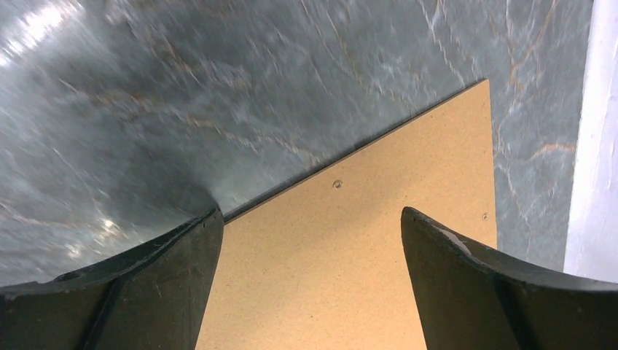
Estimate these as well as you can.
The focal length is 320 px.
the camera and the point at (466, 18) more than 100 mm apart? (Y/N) Y
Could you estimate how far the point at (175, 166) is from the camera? ~129 mm
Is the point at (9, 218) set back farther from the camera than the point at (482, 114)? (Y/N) N
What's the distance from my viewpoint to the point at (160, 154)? ~124 mm
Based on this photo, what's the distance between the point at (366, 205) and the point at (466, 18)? ~113 mm
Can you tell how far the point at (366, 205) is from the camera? ~186 mm
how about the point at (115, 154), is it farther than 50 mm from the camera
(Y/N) Y
